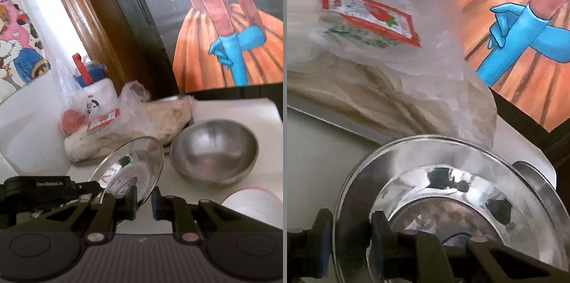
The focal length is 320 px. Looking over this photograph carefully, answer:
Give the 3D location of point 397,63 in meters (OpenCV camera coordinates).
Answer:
(-0.021, -0.056, 0.226)

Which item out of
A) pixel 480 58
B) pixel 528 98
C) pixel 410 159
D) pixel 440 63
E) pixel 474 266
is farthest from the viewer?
pixel 528 98

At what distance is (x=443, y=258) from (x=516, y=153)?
0.38m

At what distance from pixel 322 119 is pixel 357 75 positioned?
0.04 metres

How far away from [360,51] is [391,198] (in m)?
0.09

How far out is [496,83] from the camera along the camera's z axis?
2.606 feet

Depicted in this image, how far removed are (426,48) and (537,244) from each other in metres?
0.17

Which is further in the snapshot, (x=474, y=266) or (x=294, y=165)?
(x=294, y=165)

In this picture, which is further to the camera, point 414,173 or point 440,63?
point 440,63

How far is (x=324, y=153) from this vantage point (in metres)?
0.22

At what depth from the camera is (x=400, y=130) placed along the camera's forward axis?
26.2 cm

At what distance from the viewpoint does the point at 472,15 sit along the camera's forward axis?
64.9 centimetres

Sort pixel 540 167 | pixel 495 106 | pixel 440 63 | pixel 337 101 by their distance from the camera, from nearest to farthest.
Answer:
pixel 337 101 < pixel 440 63 < pixel 495 106 < pixel 540 167

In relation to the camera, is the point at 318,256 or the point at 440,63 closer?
the point at 318,256

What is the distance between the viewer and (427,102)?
253mm

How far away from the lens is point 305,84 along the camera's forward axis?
213 millimetres

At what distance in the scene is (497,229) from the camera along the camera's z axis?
21.0cm

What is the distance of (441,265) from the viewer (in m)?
0.08

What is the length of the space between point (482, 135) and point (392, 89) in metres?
0.10

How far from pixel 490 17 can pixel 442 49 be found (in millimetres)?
460

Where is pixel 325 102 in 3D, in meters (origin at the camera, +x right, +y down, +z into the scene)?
(-0.075, -0.029, 0.226)

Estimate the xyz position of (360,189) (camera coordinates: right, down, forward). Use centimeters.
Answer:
(-3.5, 2.6, 16.5)

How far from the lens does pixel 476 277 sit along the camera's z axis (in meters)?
0.09
